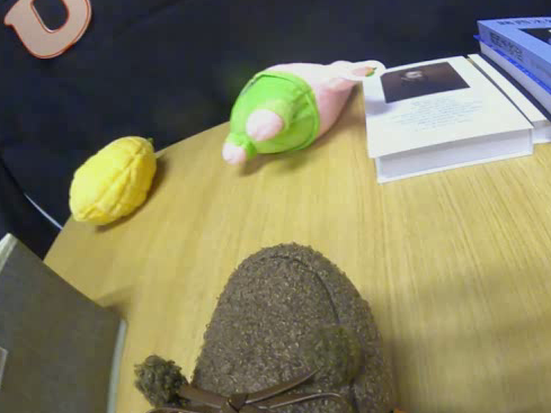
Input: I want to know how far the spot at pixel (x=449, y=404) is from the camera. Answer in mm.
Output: ~172 mm
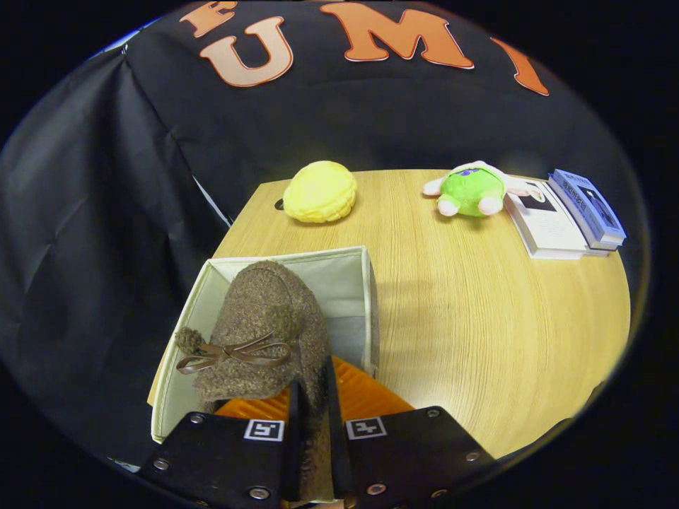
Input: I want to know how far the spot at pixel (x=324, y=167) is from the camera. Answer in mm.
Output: ~474 mm
